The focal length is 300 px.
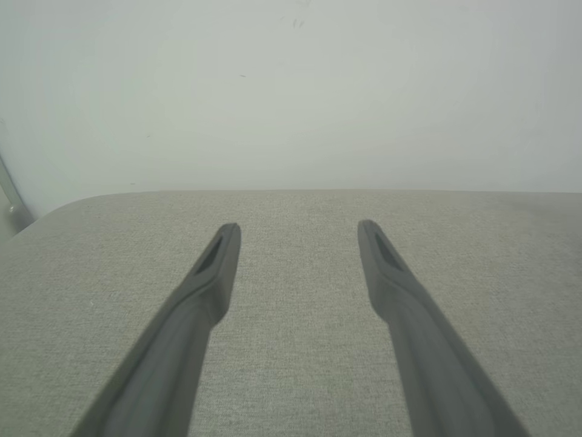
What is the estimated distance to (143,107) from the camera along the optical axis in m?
0.617

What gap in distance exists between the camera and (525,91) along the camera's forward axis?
577 mm

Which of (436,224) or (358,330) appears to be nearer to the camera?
(358,330)

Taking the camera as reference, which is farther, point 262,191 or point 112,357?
point 262,191

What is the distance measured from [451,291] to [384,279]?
0.823 ft

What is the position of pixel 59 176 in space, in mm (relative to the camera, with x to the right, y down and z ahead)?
(-533, -98, 707)

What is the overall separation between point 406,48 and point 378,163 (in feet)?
0.776

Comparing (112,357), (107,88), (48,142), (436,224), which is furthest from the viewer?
(48,142)

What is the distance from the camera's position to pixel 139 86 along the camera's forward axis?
1.958ft

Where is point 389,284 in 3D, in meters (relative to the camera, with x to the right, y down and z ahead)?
(0.025, 0.017, 0.075)

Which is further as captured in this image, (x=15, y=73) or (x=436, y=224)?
(x=15, y=73)

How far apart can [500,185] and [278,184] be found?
543mm

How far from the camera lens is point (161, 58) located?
1.864 feet

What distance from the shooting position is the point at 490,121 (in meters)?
0.612

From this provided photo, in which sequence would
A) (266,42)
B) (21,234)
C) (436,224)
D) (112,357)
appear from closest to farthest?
(112,357)
(436,224)
(21,234)
(266,42)

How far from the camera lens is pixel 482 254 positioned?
32.7 centimetres

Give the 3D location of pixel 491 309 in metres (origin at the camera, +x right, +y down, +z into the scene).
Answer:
(0.186, 0.084, 0.261)

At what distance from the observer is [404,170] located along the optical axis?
2.209 ft

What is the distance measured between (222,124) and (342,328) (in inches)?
20.20

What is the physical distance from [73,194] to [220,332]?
0.679 m

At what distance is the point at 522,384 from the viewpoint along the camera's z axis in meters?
0.207

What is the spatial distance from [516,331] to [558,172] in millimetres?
668

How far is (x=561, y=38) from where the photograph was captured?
52.3cm
